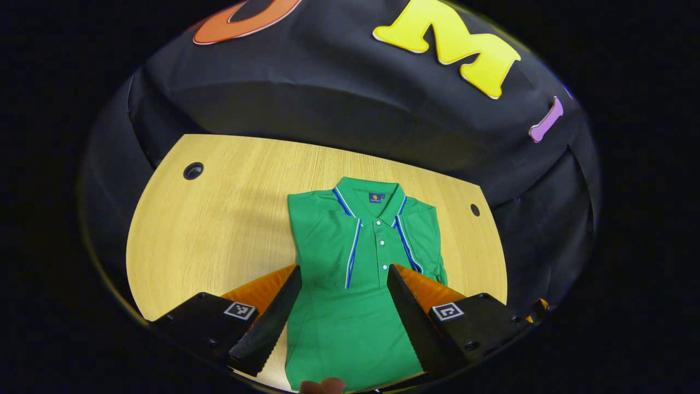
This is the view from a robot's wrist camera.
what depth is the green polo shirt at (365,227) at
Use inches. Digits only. 12.8
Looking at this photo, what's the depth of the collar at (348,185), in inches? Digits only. 14.4
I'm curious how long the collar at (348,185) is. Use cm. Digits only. 15.9
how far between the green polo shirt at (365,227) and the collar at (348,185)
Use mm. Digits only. 107
